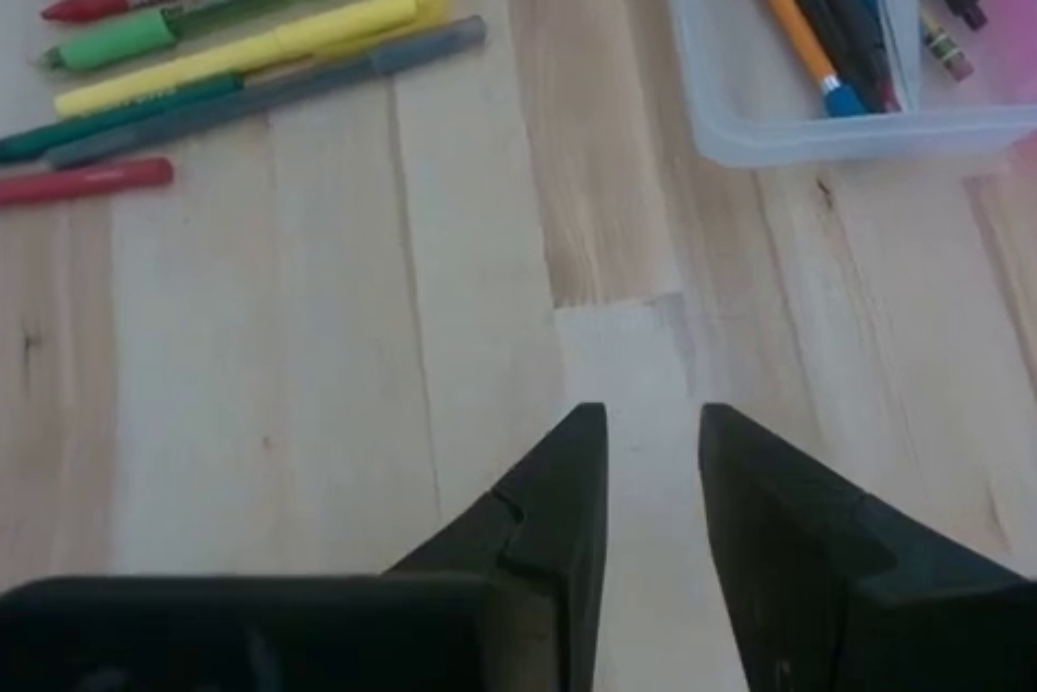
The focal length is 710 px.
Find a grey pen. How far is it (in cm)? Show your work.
Position in the image: (457, 35)
Edge pixels: (53, 165), (486, 27)
Size in pixels = √((486 - 53)² + (165 - 27)²) = 454 px
True size ≈ 15.1 cm
Depth = focal length · true size / size in pixels = 710 · 15.1 / 454 = 23.6 cm
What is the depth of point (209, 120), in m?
0.24
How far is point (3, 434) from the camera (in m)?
0.21
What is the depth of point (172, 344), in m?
0.22
